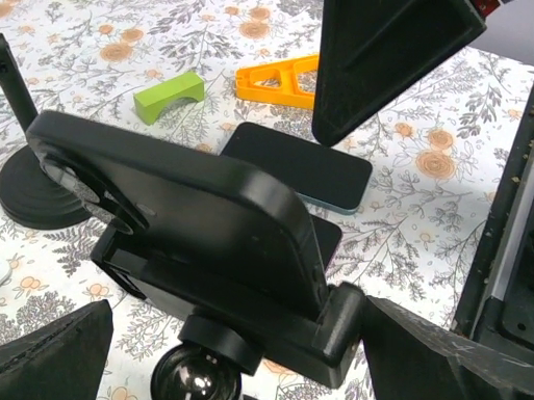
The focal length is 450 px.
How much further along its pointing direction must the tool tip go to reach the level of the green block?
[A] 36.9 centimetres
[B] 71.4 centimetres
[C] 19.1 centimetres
A
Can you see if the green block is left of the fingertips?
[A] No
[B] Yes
B
